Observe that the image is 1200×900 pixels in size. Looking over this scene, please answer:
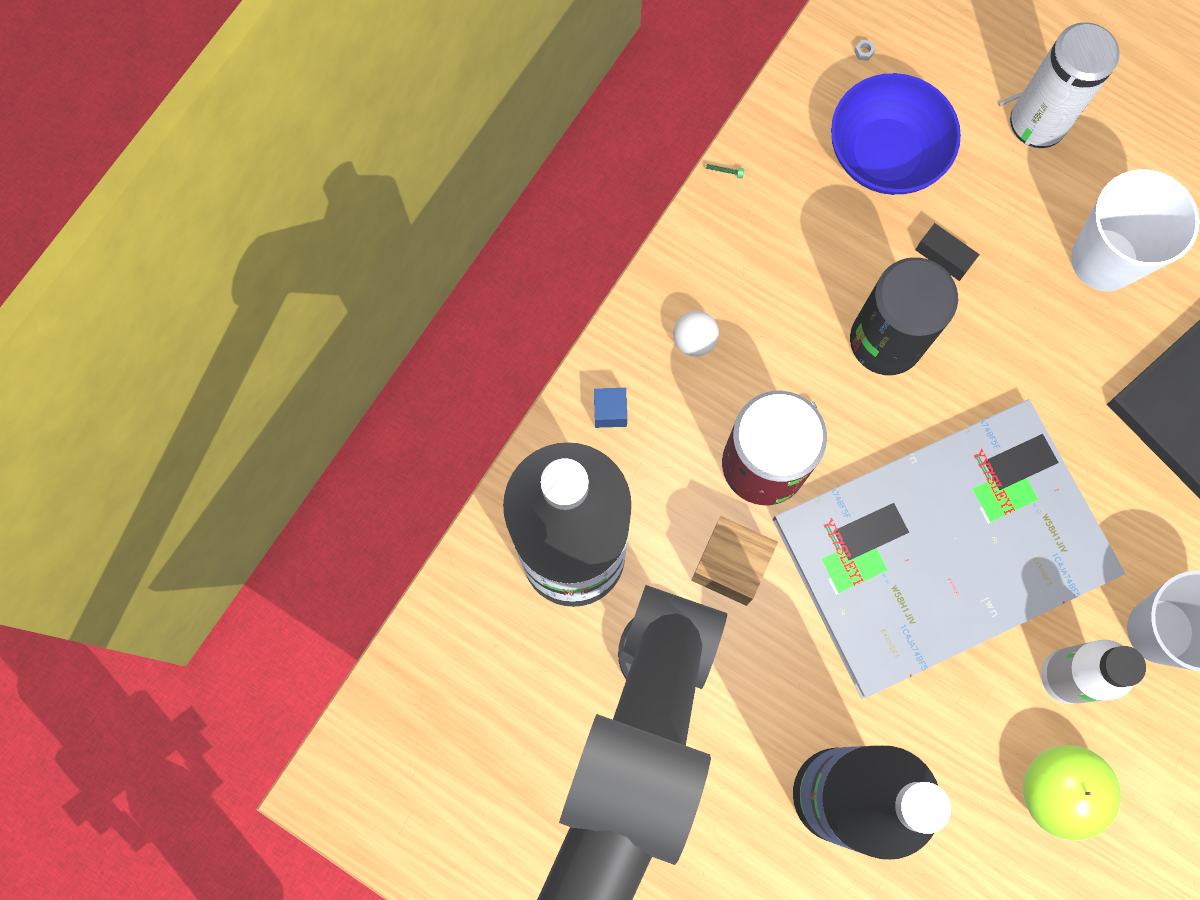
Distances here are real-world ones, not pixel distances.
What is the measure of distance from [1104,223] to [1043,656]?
39.0 cm

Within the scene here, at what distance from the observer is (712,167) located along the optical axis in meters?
1.219

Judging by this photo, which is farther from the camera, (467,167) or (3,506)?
(467,167)

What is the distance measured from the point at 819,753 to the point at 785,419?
0.273m

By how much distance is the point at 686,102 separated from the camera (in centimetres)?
196.0

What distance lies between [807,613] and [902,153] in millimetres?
431

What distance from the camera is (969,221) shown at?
1.215 m

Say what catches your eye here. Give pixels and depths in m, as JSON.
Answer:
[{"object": "block", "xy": [947, 251], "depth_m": 1.185}, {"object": "nut", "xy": [864, 45], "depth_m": 1.250}]

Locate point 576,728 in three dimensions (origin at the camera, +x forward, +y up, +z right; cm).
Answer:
(111.4, -23.1, -1.9)

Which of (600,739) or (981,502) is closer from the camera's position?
(600,739)

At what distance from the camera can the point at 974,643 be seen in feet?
3.644

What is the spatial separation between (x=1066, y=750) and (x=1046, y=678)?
69mm

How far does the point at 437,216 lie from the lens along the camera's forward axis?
1662mm

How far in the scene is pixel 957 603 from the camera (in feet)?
3.668

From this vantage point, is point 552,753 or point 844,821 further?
point 552,753

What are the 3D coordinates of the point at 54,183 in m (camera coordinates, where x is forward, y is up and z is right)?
(1.931, 0.383, -0.784)

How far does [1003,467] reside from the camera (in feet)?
3.754

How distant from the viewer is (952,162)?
1.186m
